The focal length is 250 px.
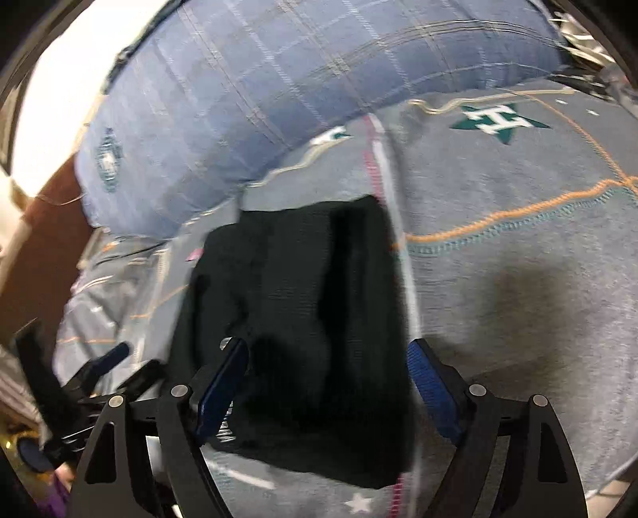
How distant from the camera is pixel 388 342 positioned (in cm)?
11.9

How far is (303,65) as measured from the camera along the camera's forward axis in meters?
0.28

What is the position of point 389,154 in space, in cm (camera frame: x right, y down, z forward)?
(5.7, -10.6, 19.3)

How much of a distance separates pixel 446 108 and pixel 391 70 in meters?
0.13

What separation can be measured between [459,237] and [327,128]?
12.35 inches

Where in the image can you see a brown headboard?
(36, 247)

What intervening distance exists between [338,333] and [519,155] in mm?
197

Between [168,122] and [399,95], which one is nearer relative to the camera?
[399,95]

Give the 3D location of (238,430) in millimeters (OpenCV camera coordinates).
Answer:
(-46, 83, 105)

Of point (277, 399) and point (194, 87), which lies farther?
point (194, 87)

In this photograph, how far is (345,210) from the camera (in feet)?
0.46

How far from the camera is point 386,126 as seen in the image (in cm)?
27.0

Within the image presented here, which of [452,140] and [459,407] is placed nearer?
[459,407]

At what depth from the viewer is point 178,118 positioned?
333 mm

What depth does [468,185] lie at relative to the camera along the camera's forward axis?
0.15 meters

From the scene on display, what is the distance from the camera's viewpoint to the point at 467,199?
0.14 meters

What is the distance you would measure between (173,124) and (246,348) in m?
0.47

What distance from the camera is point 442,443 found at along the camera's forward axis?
8.8cm
